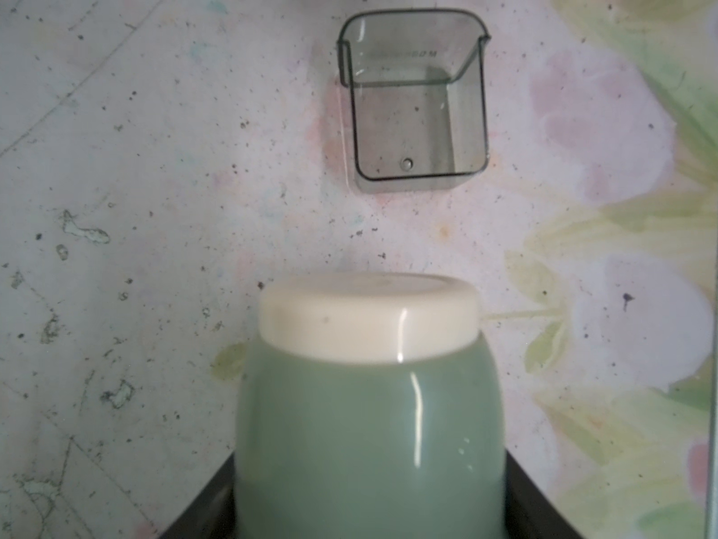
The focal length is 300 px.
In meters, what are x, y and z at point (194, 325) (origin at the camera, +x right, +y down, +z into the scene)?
(-0.070, 0.022, 0.133)

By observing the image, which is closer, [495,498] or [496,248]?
[495,498]

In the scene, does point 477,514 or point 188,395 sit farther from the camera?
point 188,395

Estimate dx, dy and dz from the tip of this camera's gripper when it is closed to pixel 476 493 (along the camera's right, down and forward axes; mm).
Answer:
(20, -6, -36)

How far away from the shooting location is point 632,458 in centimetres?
13.6

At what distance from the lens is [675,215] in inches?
5.46

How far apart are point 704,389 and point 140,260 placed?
26.2cm

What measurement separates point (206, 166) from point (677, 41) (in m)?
0.233

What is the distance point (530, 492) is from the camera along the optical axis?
65 millimetres

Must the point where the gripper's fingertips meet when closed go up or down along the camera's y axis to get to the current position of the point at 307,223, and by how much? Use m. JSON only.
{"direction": "up", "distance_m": 0.067}

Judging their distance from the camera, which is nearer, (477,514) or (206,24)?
(477,514)

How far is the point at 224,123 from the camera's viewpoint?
0.441 feet

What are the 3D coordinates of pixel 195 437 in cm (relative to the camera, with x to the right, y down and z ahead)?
(-6.9, 6.6, 13.2)

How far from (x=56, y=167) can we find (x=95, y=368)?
82 mm

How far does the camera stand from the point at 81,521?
0.427 ft

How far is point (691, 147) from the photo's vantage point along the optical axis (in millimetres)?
139

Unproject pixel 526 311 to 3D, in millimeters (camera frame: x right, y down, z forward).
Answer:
(77, 18, 136)

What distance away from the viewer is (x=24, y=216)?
0.132m

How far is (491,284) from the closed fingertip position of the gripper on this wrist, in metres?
0.081

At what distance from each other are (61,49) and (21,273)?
0.303 ft

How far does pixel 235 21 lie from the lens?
0.444ft

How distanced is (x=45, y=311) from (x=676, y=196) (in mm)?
289

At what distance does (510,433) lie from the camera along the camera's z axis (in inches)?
5.30

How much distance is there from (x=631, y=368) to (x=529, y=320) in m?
0.053

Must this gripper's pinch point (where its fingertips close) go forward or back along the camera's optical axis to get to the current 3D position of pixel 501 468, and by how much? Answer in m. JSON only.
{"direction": "back", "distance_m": 0.027}
